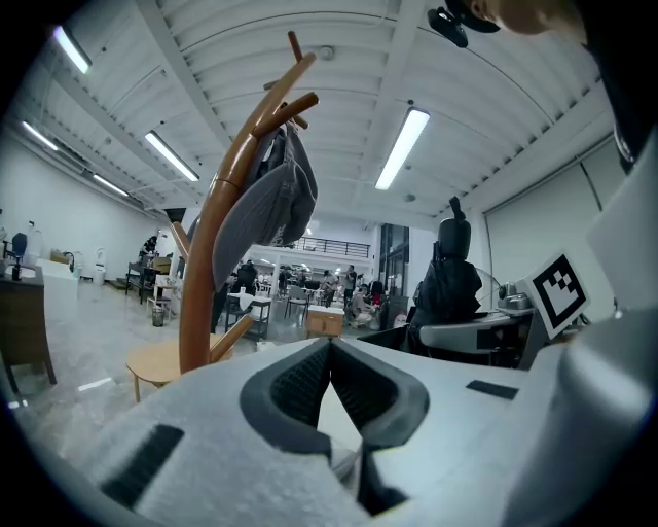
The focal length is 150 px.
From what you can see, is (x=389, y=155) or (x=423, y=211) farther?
(x=423, y=211)

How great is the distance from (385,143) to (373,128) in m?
0.293

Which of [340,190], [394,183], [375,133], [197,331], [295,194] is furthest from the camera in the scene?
[340,190]

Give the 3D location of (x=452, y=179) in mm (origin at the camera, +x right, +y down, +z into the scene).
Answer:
(1914, -1264, 1829)

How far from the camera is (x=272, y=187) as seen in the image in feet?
0.473

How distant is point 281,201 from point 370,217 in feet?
10.612

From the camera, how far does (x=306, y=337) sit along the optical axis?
100.39 inches

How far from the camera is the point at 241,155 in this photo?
138mm

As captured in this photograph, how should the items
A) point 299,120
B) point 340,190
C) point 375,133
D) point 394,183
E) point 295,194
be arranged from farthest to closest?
point 340,190
point 394,183
point 375,133
point 299,120
point 295,194

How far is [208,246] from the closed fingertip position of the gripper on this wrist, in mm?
141

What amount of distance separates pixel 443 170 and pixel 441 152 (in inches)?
13.69

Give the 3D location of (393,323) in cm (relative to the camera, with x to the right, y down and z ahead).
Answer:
(144.6, 139.1, 316.4)

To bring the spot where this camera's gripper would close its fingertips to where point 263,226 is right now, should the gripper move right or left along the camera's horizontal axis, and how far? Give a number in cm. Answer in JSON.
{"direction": "left", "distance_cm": 7.9}

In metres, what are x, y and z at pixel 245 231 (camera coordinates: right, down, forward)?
(-0.081, -0.030, 0.139)

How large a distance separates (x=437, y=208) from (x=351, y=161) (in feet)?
6.695

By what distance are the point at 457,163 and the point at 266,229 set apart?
8.552 feet

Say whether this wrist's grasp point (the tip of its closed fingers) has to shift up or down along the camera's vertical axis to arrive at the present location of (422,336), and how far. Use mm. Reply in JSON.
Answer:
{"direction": "down", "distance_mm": 28}

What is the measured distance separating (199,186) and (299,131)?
9.457ft

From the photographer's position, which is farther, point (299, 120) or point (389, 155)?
point (389, 155)

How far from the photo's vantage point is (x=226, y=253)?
0.130m

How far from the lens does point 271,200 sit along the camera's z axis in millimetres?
150

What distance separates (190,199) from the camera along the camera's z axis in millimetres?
2974

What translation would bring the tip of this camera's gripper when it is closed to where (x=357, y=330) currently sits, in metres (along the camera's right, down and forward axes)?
(0.639, 1.511, 3.162)

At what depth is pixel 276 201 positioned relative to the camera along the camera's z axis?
155 mm

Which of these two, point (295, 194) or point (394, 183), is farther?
point (394, 183)

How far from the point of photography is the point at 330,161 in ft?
6.719

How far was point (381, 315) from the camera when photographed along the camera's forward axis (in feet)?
10.856
